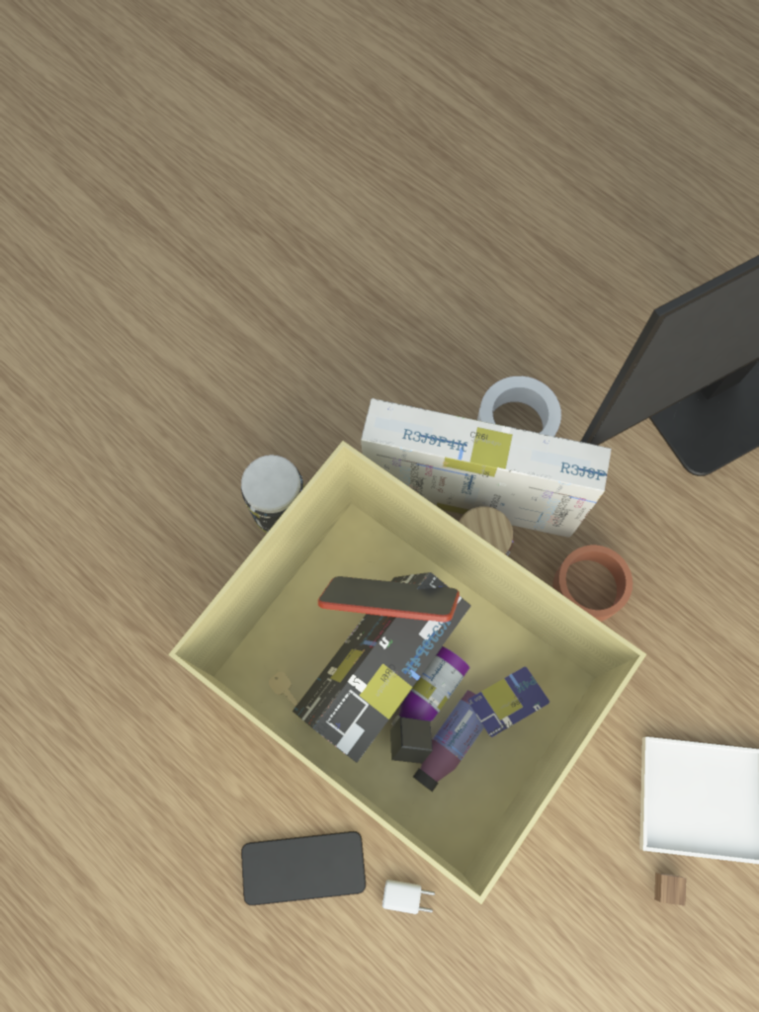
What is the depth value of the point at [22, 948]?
105.2 centimetres.
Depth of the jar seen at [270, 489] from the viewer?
109.4 centimetres.
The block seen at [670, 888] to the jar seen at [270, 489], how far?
66.9 centimetres.
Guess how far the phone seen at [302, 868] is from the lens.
106.7 centimetres.
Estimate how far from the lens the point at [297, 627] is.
115.8 centimetres.
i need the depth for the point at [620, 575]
114.8 centimetres.
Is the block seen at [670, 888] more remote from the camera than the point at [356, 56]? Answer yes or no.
No.
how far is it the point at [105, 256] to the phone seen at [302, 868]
90.7 centimetres.
